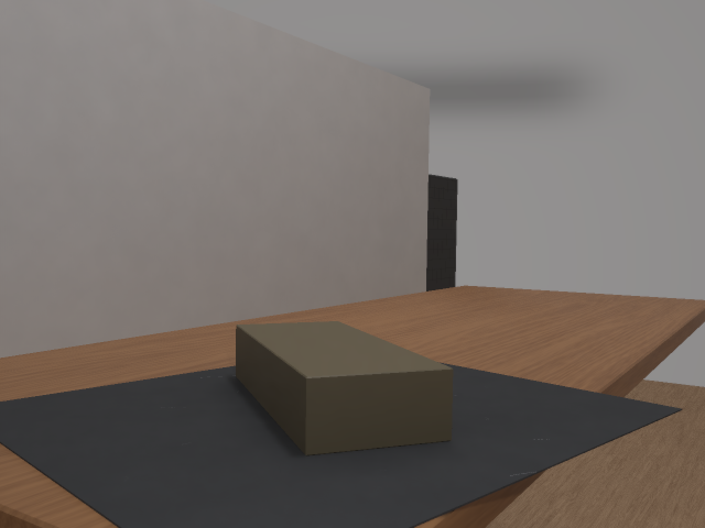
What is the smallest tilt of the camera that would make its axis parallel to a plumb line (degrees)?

87

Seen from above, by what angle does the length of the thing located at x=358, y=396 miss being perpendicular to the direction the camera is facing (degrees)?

70

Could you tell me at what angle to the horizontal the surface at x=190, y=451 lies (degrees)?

0

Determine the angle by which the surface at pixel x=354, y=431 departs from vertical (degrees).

0

